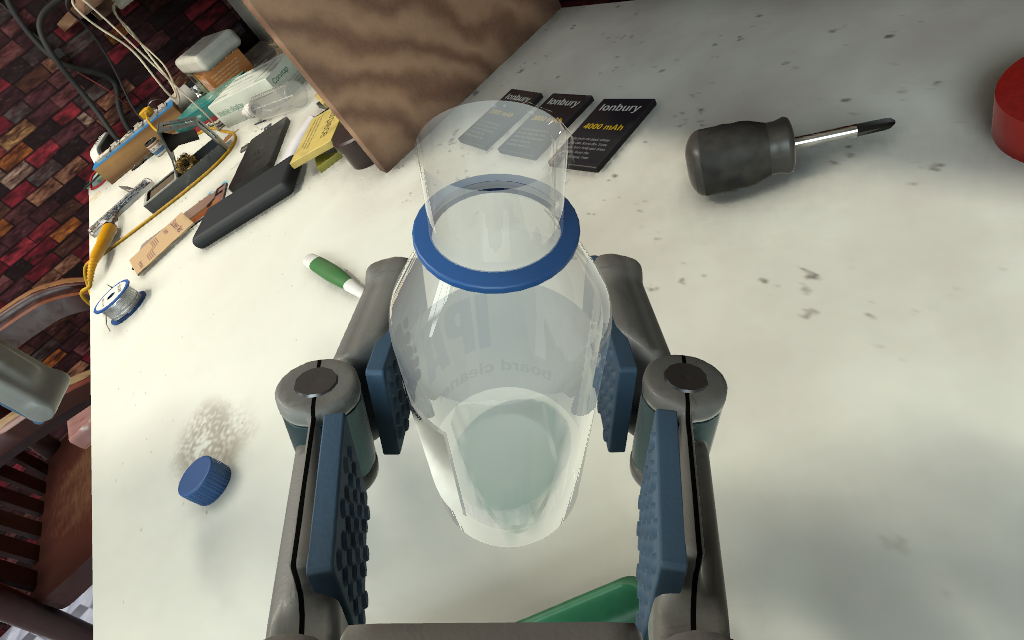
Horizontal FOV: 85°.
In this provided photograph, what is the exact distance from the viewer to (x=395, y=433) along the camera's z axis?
0.379 feet

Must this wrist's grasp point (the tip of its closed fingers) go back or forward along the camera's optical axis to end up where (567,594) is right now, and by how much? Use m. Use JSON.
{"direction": "forward", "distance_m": 0.074}

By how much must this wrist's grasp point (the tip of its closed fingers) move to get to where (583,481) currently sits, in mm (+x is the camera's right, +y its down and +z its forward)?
(32, 66, 100)

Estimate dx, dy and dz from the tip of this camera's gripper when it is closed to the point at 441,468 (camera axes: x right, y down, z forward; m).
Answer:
(-0.014, 0.033, -0.007)

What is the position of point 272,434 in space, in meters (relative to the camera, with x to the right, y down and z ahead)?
(-0.158, 0.076, 0.368)

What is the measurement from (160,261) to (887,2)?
2.638 feet

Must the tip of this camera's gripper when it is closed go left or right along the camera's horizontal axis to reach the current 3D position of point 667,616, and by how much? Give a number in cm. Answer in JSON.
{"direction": "right", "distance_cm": 2.3}

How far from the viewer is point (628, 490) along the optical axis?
22.4cm

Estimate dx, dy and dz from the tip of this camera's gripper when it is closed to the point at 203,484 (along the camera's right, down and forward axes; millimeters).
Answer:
(-189, 100, 209)

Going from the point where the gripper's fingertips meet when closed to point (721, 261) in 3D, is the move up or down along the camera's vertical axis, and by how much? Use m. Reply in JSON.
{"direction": "up", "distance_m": 0.030}

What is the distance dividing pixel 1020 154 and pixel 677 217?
0.462 ft

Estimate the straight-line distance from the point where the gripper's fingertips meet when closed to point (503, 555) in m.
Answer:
0.14

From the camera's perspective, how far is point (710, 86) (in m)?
0.37

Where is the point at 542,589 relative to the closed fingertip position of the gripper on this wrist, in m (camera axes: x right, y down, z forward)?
(0.014, 0.102, 0.080)

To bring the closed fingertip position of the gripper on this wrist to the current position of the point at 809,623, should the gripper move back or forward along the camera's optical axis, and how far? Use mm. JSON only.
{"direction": "forward", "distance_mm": 33}

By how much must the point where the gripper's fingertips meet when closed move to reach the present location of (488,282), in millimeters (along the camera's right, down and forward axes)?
(-2, -8, -51)

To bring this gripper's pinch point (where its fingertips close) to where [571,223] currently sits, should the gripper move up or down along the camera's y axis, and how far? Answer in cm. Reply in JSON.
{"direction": "up", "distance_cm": 1.8}

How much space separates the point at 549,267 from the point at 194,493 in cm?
34.8

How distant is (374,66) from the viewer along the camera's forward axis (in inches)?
19.78

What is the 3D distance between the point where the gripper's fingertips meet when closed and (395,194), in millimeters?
400
